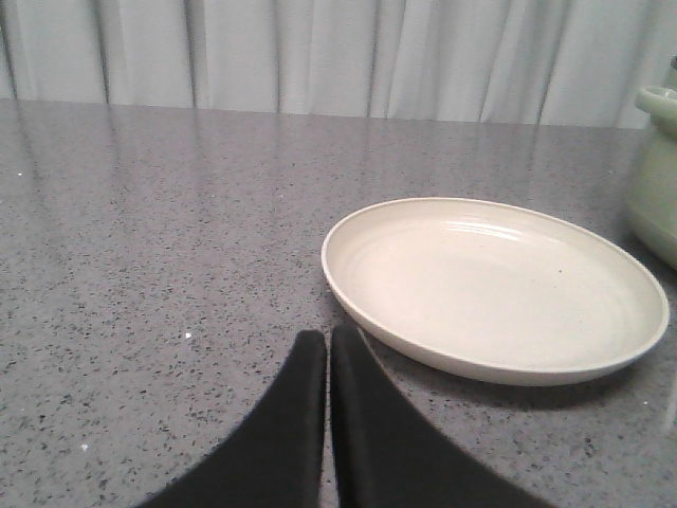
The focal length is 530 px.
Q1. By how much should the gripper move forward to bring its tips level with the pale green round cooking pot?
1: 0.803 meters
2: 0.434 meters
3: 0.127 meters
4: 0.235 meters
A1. 4: 0.235 meters

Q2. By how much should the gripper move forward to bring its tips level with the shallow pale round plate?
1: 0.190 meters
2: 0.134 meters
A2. 1: 0.190 meters

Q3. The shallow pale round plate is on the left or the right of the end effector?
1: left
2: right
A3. 2: right

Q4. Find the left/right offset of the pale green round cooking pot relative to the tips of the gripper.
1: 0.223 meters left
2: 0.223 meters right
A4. 2: 0.223 meters right

